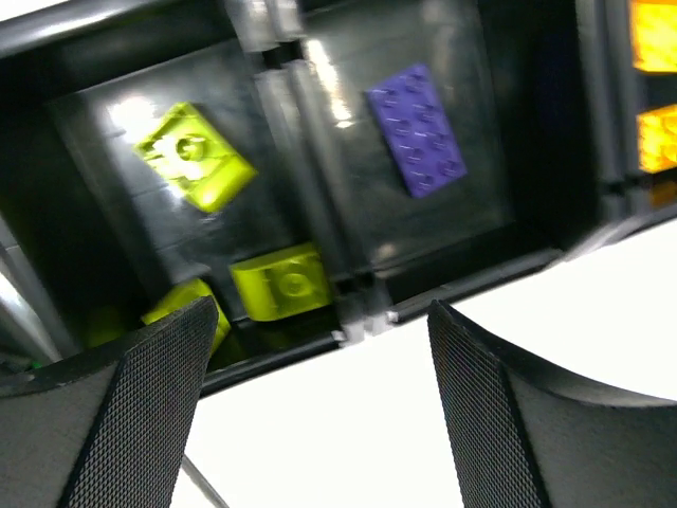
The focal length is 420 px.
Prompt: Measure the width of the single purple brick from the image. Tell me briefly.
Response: It's about 0.034m across.

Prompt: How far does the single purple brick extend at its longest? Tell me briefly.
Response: Roughly 0.064m at its longest.

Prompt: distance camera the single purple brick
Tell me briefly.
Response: The depth is 0.218m.

